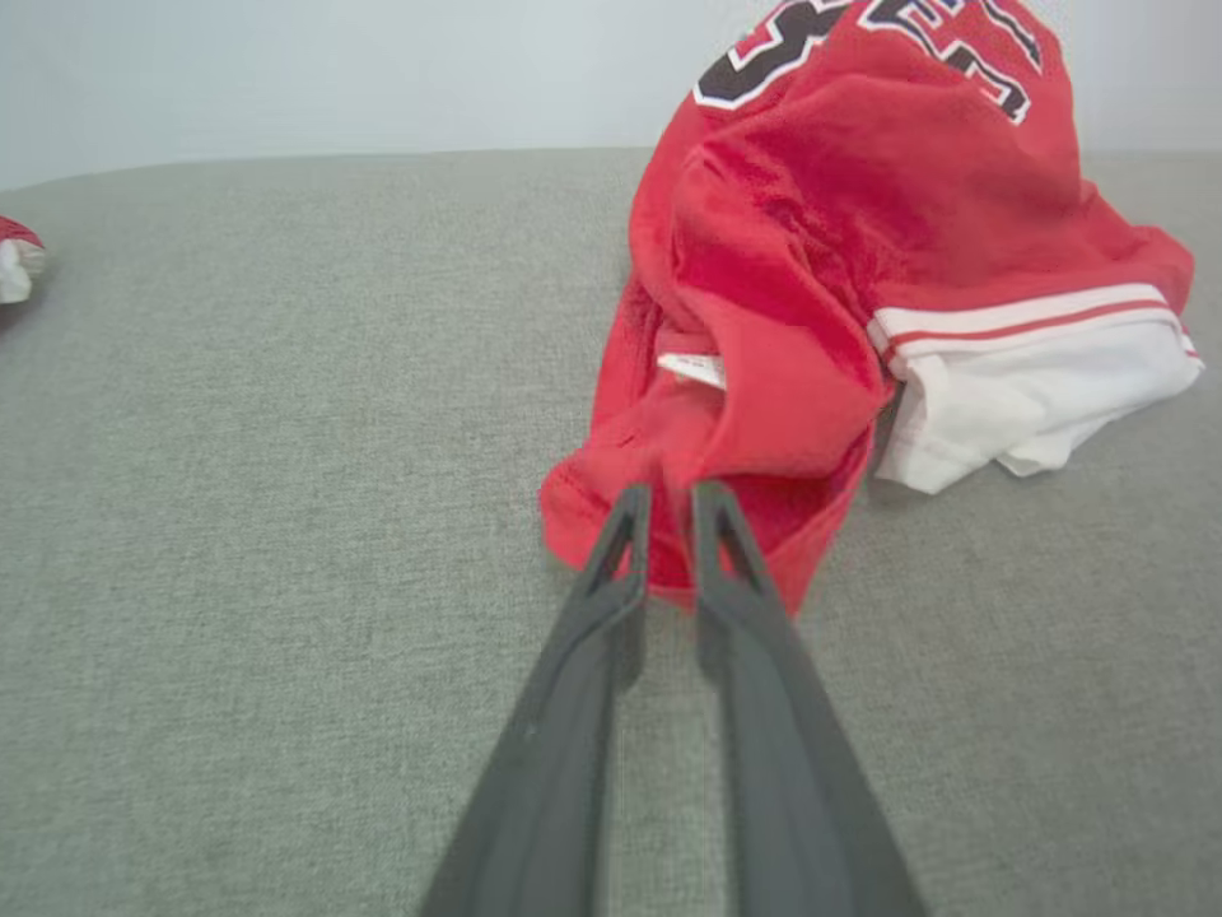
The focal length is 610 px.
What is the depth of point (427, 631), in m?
0.163
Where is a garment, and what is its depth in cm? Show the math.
Location: (867, 254)
Endpoints: (685, 99), (925, 494)
Apparent size = √((925 - 685)² + (494 - 99)²) = 462 px
Real size ≈ 15.6 cm
Distance = focal length × real size / apparent size = 610 × 15.6 / 462 = 20.6 cm
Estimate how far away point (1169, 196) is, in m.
0.368
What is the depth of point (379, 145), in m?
0.494
